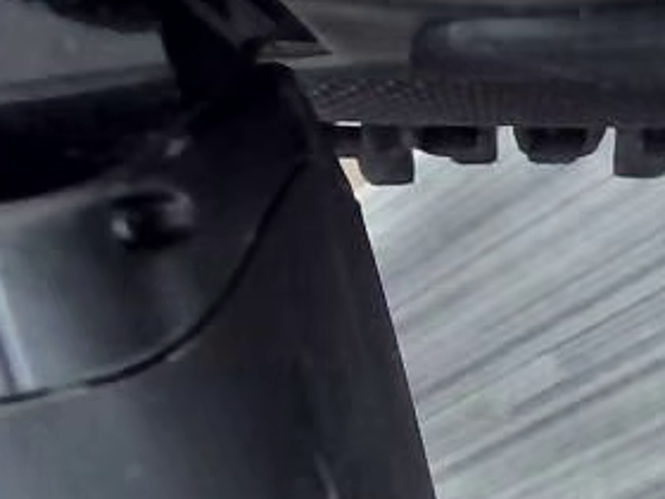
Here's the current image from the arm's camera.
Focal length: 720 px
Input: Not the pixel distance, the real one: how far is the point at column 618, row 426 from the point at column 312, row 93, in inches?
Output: 23.4 in
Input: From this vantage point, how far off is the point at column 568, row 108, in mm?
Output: 80 mm
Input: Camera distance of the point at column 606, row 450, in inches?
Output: 23.2 in
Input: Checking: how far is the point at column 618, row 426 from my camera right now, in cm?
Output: 58.7 cm
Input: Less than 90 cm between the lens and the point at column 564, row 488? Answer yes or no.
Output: yes
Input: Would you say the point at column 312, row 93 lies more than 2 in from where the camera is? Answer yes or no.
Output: yes
